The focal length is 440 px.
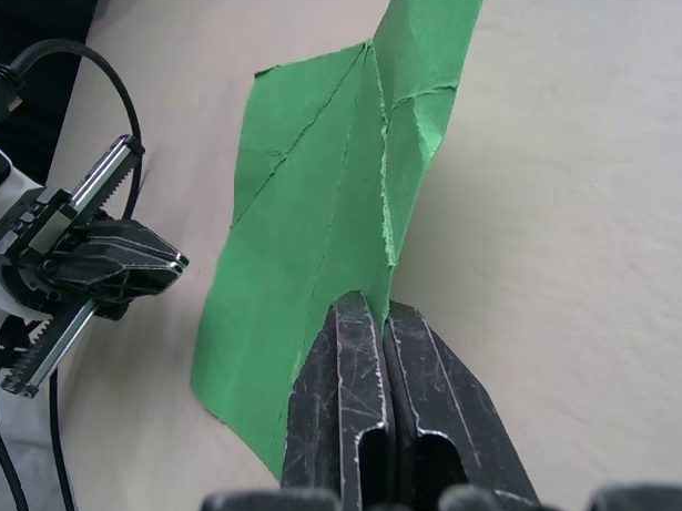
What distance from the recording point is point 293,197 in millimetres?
164

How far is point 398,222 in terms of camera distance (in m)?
0.102

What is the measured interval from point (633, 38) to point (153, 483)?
0.236m

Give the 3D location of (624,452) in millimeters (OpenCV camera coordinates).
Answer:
(51, 35, 76)

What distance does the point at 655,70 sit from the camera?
8.6 centimetres

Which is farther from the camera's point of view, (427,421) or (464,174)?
(464,174)

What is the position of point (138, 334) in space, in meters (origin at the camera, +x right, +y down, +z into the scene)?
(-0.117, 0.045, 0.249)

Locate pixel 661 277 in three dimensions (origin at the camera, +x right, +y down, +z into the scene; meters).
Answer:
(0.058, 0.004, 0.078)

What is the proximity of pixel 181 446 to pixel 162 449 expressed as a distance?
1.8 centimetres

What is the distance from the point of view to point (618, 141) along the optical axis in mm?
89

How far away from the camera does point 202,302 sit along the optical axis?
205mm

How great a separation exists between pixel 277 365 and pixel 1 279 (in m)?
0.137

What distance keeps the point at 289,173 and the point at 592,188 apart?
0.109m

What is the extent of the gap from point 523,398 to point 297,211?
100 millimetres

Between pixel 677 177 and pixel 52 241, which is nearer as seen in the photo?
pixel 677 177

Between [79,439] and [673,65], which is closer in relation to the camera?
[673,65]

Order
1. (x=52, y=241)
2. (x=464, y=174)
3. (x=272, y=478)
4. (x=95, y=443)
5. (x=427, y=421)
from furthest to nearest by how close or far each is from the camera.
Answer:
(x=95, y=443)
(x=52, y=241)
(x=272, y=478)
(x=464, y=174)
(x=427, y=421)

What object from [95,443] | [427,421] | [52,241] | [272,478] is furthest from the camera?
[95,443]

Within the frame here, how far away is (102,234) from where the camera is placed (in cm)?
17.3

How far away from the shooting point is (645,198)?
0.083 meters

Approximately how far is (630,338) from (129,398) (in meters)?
0.241

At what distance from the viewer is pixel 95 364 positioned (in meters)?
0.284

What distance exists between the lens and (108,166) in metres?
0.211
